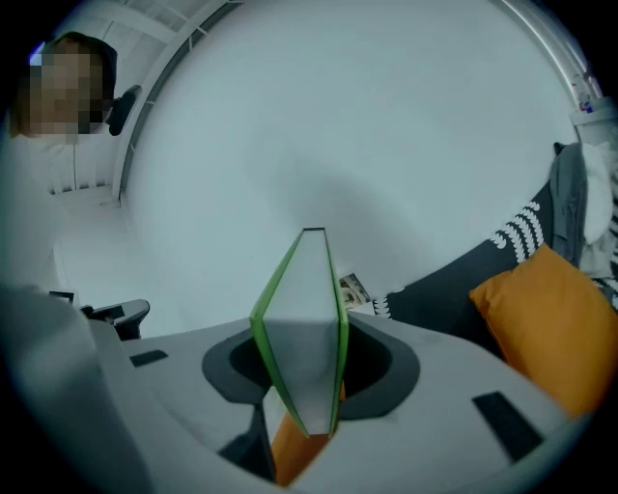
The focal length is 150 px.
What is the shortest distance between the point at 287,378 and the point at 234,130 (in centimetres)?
73.6

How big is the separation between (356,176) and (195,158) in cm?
75.8

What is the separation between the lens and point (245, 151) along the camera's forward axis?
0.474 metres

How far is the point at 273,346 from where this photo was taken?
72 millimetres

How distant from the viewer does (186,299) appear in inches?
34.83

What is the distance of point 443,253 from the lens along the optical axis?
375 millimetres

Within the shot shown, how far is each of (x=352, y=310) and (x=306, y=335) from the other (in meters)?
0.492

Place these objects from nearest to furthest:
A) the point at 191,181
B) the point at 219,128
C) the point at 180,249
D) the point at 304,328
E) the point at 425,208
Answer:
the point at 304,328, the point at 425,208, the point at 219,128, the point at 191,181, the point at 180,249

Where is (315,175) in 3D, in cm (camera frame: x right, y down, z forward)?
(1.4, -21.6, 43.2)

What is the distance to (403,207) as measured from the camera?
15.12 inches

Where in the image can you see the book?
[301, 288]

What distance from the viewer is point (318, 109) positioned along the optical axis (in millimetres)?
369

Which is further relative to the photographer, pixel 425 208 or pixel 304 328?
pixel 425 208

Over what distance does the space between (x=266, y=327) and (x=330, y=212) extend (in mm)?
415

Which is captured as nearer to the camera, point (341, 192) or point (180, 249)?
point (341, 192)

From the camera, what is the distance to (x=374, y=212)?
0.412 m

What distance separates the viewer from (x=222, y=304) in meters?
0.742

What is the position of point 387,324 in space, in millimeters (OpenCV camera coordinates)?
(46, 49, 75)
